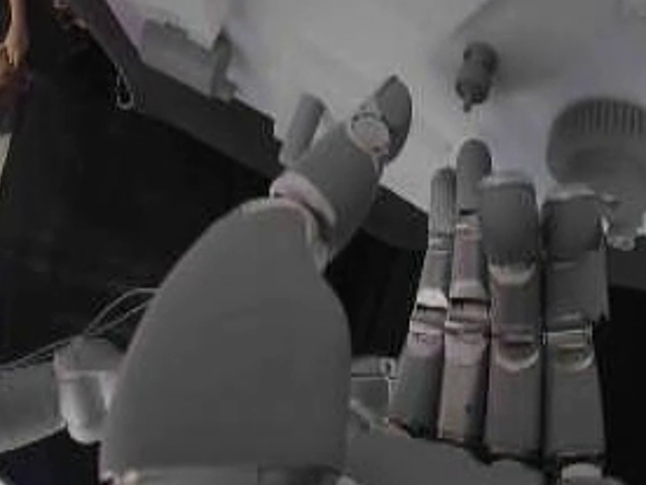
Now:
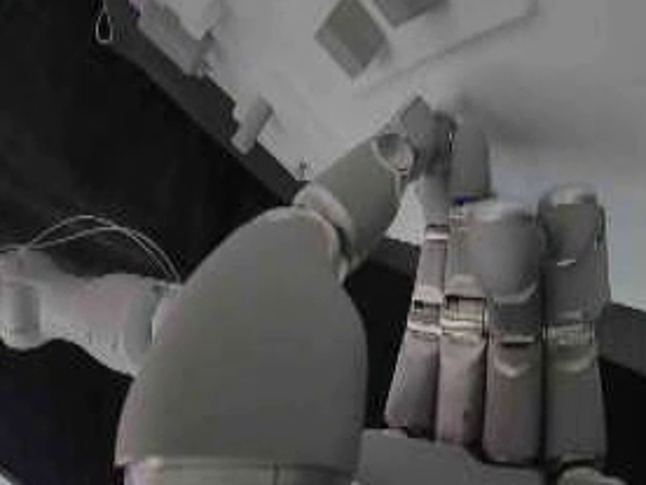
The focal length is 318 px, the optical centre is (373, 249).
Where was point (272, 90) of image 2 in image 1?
[320, 80]
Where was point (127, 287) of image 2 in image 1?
hidden
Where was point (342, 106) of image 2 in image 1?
[426, 66]
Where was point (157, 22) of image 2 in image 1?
[161, 45]
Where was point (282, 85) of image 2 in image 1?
[332, 66]
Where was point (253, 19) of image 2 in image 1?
out of view
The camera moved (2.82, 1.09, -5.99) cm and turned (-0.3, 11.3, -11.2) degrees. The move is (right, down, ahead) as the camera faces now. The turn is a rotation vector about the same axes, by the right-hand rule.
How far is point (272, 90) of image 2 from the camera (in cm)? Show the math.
Same point in image 1: (320, 80)
Lens distortion: too large to triangulate
Depth ≈ 20.9 cm
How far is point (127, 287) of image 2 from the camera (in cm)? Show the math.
Same point in image 1: hidden, so can't triangulate
Depth ≈ 32.1 cm
